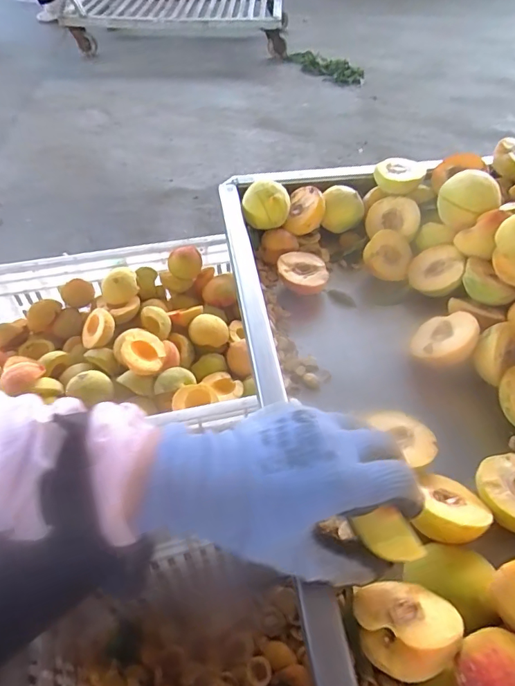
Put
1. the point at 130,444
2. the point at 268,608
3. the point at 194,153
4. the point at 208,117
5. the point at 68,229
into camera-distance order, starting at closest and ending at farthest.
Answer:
1. the point at 130,444
2. the point at 268,608
3. the point at 68,229
4. the point at 194,153
5. the point at 208,117

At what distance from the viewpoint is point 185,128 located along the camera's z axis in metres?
1.78

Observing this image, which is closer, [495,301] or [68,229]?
[495,301]

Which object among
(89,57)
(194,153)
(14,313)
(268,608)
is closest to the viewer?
(268,608)

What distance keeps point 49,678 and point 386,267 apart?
569 mm

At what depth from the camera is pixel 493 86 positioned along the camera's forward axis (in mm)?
2032

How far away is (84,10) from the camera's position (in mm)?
2205

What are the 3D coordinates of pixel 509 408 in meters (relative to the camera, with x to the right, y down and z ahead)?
(0.211, 0.055, 0.384)

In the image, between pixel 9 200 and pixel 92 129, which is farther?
pixel 92 129

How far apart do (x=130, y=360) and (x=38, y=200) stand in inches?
41.14

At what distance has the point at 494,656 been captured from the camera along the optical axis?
239 mm

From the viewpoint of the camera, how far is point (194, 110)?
187.5cm

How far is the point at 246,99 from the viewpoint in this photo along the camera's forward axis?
1.86 m

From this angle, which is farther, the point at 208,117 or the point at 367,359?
the point at 208,117

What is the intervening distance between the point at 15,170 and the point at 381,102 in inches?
56.98

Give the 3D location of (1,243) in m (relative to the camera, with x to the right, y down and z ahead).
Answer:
(-0.731, -0.283, 1.305)

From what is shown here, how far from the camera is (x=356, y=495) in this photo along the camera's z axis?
0.24 m

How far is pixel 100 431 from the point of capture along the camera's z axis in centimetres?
24.1

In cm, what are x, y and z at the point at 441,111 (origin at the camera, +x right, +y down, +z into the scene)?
(75.0, -94.2, 186.1)

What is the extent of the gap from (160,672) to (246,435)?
1.621 ft

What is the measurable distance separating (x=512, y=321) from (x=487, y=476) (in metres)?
0.16

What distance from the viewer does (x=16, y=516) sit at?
24.6 centimetres

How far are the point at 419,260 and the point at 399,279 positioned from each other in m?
0.03
